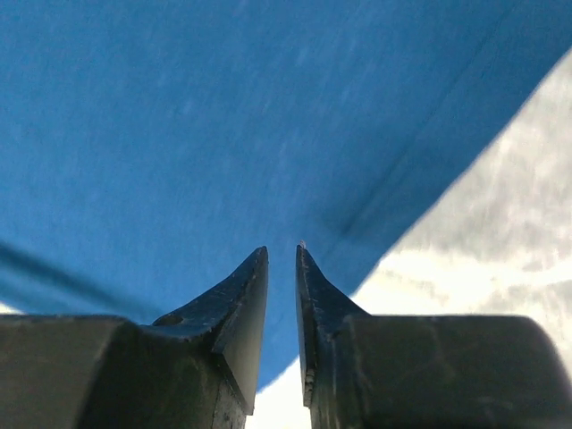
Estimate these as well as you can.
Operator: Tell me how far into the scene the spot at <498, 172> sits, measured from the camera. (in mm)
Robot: 142 mm
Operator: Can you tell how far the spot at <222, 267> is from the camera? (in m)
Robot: 0.210 m
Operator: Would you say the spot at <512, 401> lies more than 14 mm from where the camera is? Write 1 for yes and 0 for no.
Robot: 1
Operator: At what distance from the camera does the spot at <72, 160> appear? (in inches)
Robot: 7.1 in
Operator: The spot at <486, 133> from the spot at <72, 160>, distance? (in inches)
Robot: 7.6 in
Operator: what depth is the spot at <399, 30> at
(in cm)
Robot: 11.8 cm
